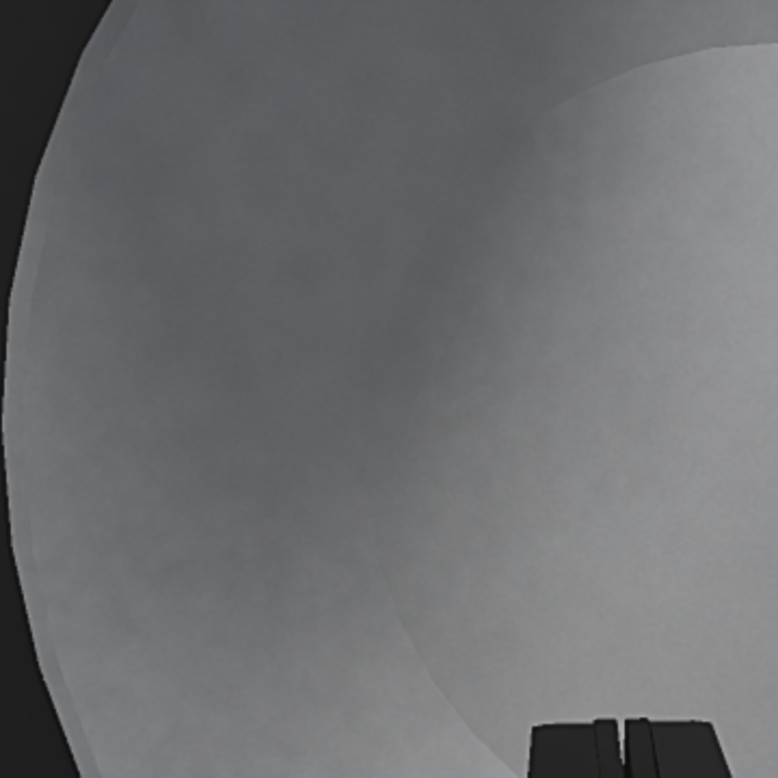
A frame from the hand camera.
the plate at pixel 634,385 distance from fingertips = 0.042 meters.
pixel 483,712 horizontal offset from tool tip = 0.015 meters to the left.
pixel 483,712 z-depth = 0.145 meters.
